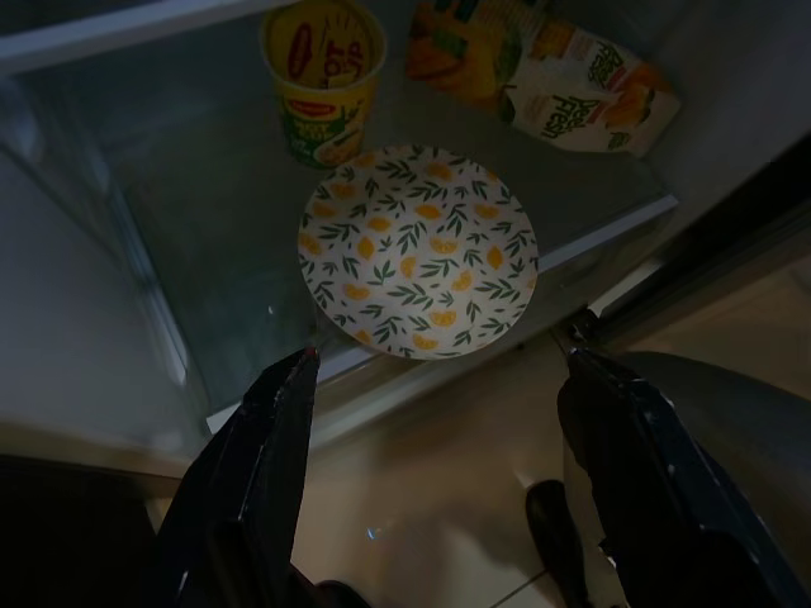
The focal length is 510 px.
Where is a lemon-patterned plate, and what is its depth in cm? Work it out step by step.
Position in the image: (418, 250)
Endpoints: (300, 228), (535, 275)
Size in the image = sqrt((535 - 300)^2 + (275 - 228)^2) = 240 px
Real size ≈ 14.3 cm
Depth = focal length * real size / size in the image = 510 * 14.3 / 240 = 30.4 cm
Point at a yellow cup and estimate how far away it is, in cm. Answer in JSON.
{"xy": [322, 44], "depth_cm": 26.6}
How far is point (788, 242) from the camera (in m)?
0.289
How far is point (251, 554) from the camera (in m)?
0.066
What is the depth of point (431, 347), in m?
0.289
